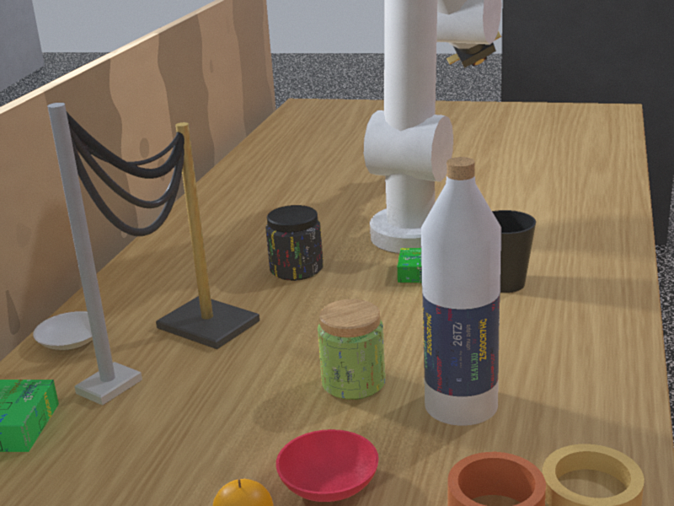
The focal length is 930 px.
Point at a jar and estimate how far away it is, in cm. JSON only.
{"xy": [351, 349], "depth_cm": 111.7}
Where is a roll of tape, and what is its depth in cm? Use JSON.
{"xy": [596, 462], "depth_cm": 100.2}
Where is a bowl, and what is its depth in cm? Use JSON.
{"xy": [64, 331], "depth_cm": 135.0}
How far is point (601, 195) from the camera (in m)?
1.711
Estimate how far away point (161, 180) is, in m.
1.836
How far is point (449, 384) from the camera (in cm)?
107.4
